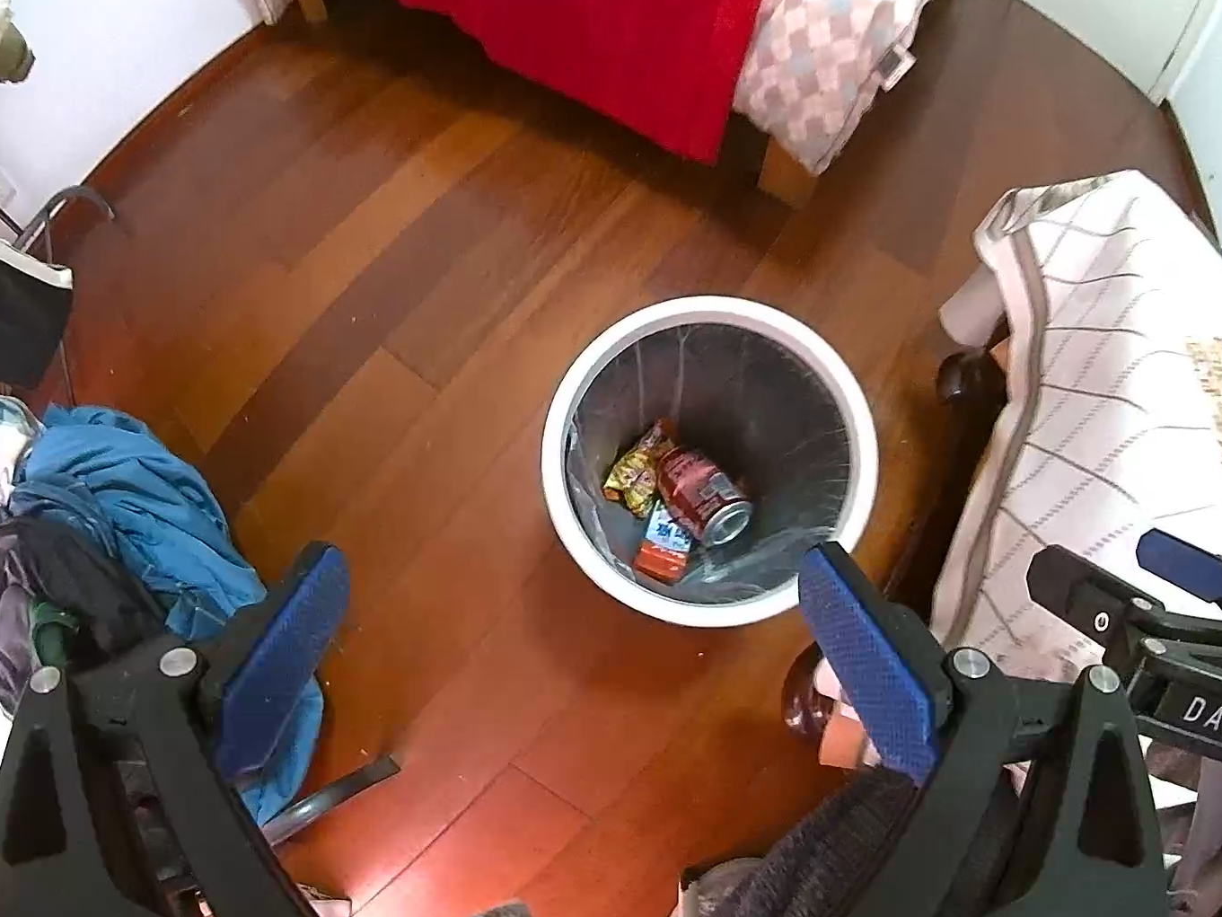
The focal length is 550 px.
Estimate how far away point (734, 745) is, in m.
0.496
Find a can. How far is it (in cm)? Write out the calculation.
Position in the image: (707, 503)
Edges: (677, 519), (724, 473)
Size in pixels = √((724 − 677)² + (519 − 473)²) = 66 px
Physical size ≈ 6.6 cm
Depth = focal length × physical size / size in pixels = 550 × 6.6 / 66 = 55.0 cm
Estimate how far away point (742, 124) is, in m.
0.860
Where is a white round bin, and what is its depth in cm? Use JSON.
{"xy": [772, 401], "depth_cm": 45.9}
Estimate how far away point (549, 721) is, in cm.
52.2
